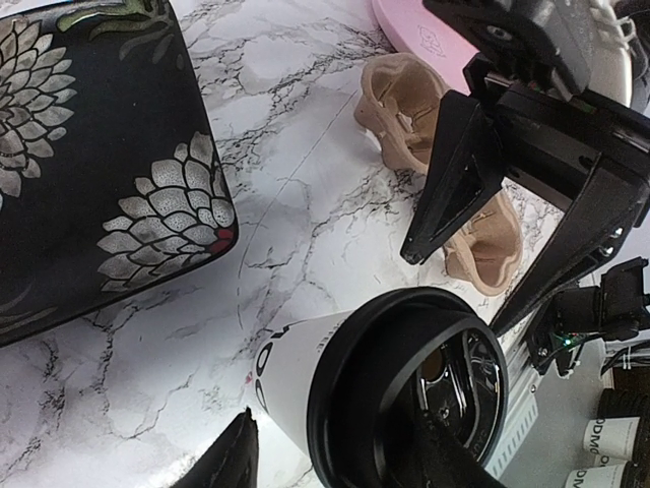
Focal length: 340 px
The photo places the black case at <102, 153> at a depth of 15.5 centimeters.
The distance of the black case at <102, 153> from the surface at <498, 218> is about 31.2 centimeters.
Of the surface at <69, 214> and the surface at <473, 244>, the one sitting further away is the surface at <473, 244>.
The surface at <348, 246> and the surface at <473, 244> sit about 14.4 centimeters from each other.
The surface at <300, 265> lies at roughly 21.7 centimeters from the camera.
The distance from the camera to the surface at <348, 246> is 23.8 centimeters.
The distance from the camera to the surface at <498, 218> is 29.1 centimeters.
